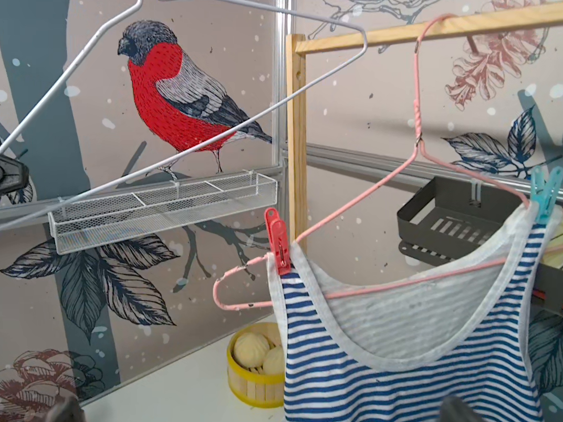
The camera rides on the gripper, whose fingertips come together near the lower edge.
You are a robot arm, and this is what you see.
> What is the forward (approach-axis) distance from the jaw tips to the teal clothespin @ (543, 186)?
Something like 11.0 in.
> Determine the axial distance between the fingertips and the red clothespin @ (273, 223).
I'd say 7.6 in.
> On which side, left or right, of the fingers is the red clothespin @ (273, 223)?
Right.
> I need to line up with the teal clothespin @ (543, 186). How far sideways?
Best guess: 11.6 in right.
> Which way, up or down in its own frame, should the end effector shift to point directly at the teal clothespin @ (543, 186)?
Shift down.
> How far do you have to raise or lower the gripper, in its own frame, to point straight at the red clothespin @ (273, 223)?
It's 1.9 in down in the gripper's frame.
